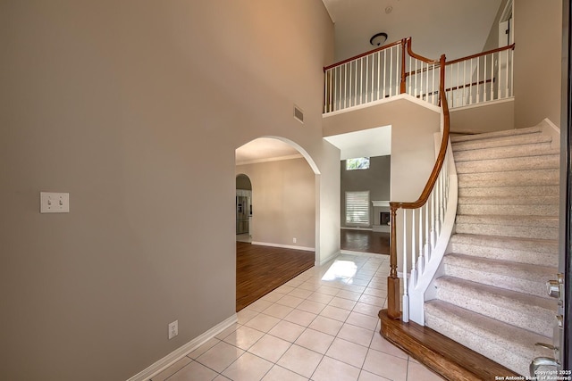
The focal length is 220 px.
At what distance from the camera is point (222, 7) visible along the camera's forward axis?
7.43 ft

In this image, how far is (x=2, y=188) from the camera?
105 cm

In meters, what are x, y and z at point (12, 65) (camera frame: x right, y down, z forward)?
(-1.35, -0.62, 1.08)

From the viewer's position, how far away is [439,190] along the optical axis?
2385 mm

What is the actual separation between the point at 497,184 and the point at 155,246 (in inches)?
142

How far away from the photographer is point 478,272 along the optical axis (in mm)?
1910

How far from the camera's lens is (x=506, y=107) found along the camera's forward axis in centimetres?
361

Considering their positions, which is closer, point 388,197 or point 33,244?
point 33,244

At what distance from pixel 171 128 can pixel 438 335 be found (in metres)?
2.79

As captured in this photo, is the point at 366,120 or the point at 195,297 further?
the point at 366,120

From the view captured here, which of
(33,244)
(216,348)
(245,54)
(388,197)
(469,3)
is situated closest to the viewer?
(33,244)

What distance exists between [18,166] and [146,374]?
5.25 feet

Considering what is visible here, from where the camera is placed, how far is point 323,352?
190cm

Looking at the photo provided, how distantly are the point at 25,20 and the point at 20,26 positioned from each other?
0.04 m

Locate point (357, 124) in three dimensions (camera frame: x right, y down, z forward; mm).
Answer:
(1362, -1252, 4145)

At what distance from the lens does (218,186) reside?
221 cm

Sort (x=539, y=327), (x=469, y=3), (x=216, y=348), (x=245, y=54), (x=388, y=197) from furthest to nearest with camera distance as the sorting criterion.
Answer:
(x=388, y=197) > (x=469, y=3) > (x=245, y=54) > (x=216, y=348) > (x=539, y=327)

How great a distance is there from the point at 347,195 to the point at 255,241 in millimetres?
5934

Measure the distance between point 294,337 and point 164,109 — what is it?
2346 mm

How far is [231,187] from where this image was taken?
93.3 inches

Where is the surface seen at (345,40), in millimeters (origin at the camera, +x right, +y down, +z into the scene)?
(1580, -3991, 5820)

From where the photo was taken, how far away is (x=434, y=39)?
557 centimetres

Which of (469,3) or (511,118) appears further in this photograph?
(469,3)
